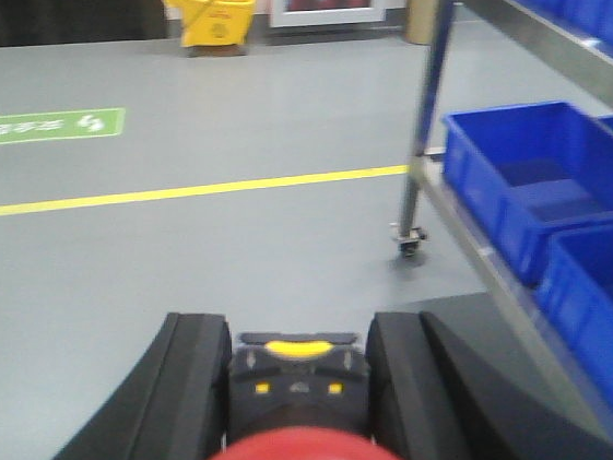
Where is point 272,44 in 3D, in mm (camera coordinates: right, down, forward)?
(-209, -1145, 3285)

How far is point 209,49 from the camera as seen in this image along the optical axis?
3219 mm

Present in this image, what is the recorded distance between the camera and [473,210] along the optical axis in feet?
4.167

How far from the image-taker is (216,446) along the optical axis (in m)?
0.099

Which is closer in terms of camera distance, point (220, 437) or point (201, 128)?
point (220, 437)

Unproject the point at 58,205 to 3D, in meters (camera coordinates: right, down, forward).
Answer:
(-0.901, -0.088, 1.960)

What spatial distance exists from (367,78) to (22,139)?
171.8 cm

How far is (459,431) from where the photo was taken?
0.291ft

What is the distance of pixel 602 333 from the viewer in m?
0.884

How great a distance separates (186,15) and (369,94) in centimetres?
112.7

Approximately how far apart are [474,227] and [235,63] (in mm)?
2164

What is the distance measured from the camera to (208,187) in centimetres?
205.9

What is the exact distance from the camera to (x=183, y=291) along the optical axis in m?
1.621

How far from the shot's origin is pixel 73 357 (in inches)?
56.25

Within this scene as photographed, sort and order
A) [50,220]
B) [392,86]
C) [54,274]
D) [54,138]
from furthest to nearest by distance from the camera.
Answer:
1. [392,86]
2. [54,138]
3. [50,220]
4. [54,274]

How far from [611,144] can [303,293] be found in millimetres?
889

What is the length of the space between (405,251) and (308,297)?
0.359 m

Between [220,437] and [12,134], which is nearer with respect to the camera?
[220,437]

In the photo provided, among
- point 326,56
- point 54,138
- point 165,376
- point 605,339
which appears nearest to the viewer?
point 165,376

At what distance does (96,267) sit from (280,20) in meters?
2.092

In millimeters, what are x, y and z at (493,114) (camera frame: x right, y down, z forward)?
(466, -290, 1352)

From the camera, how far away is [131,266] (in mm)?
1703

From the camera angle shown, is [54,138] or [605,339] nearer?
[605,339]
